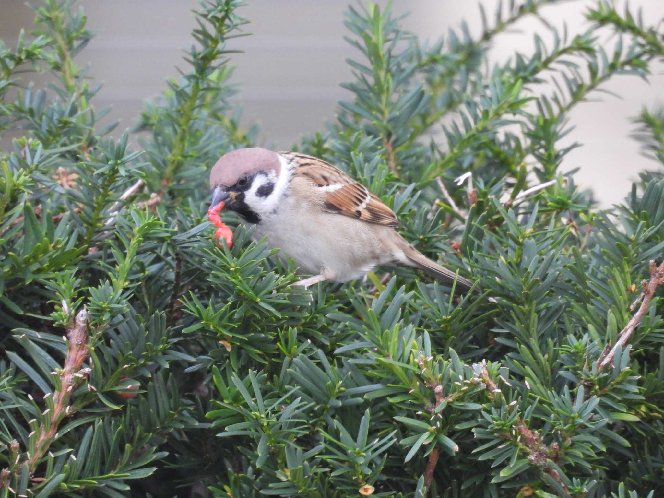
Before I pick it up, is the sparrow wider than 5 inches? Answer: No
I'd like the real length of the sparrow, please. Answer: 5.0 inches
